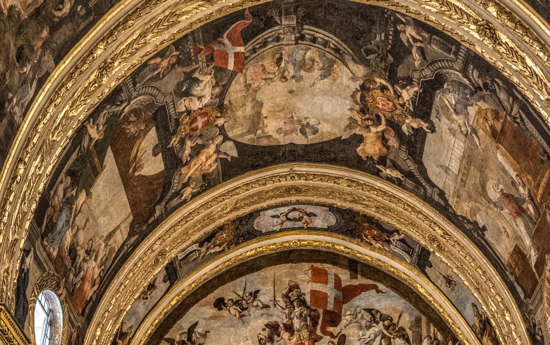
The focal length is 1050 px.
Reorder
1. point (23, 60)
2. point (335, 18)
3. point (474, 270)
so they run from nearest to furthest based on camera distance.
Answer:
1. point (23, 60)
2. point (335, 18)
3. point (474, 270)

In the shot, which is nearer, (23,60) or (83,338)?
(23,60)

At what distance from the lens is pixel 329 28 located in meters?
20.5

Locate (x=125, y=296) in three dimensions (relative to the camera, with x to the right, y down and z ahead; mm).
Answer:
(-3486, 2912, 24781)

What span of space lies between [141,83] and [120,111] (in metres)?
0.68

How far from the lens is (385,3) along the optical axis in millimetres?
18958

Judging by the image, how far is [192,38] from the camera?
19.8 meters

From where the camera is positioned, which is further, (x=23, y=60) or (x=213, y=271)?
(x=213, y=271)

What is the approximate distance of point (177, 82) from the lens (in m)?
20.6

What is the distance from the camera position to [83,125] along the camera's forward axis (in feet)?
63.2

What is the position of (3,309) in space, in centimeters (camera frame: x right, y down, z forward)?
(-423, 214, 1664)

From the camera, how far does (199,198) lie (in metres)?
24.7

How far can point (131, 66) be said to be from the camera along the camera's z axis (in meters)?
18.9

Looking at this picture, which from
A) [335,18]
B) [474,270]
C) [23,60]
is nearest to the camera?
[23,60]

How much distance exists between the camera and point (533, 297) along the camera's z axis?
21511mm

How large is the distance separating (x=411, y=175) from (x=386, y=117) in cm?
200

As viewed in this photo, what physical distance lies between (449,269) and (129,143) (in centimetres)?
880

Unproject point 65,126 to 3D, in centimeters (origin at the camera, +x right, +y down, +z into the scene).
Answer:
(-358, -78, 1831)

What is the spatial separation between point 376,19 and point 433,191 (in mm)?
5345

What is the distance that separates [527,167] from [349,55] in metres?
4.29

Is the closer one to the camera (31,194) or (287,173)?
(31,194)

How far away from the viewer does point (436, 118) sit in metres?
21.0

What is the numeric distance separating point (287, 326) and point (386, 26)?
10.5m
